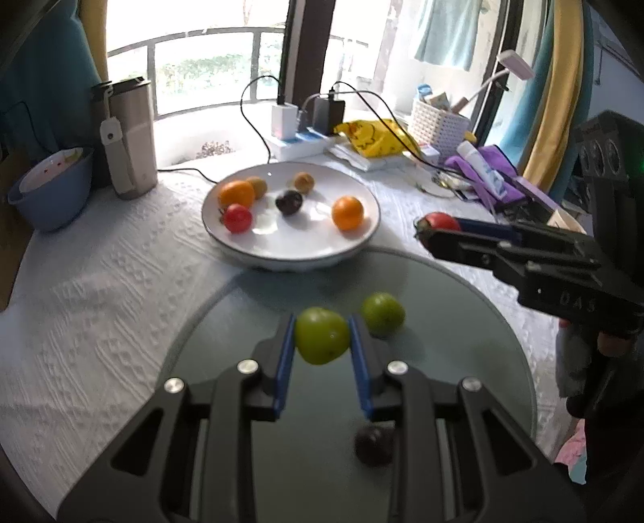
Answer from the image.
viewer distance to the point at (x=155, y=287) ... 7 inches
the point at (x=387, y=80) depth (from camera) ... 68 inches
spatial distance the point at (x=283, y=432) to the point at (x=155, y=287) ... 6 inches
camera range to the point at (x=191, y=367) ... 6 inches
